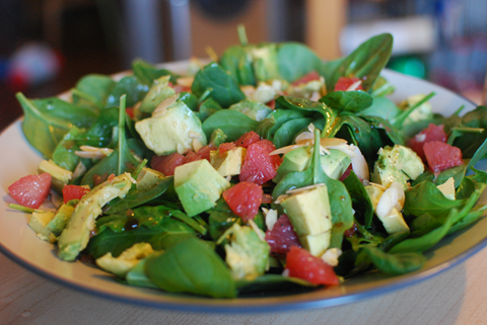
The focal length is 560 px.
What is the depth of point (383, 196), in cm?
24.7
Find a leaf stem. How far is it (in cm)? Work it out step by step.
Pixel: (121, 134)
Edges: (119, 174), (124, 94)
Size in the image = √((124 - 119)² + (174 - 94)²) = 80 px
True size ≈ 4.1 cm
Depth = focal length · true size / size in the image = 560 · 4.1 / 80 = 28.7 cm
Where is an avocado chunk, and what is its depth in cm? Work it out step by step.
Pixel: (89, 215)
Edges: (58, 255), (123, 173)
Size in the image = √((123 - 58)² + (255 - 173)²) = 105 px
True size ≈ 4.5 cm
Depth = focal length · true size / size in the image = 560 · 4.5 / 105 = 24.0 cm
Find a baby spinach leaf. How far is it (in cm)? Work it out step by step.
Pixel: (139, 235)
Edges: (86, 247), (192, 228)
Size in the image = √((192 - 86)² + (247 - 228)²) = 108 px
True size ≈ 4.6 cm
Depth = focal length · true size / size in the image = 560 · 4.6 / 108 = 23.9 cm
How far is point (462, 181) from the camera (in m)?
0.265
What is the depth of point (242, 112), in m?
0.299
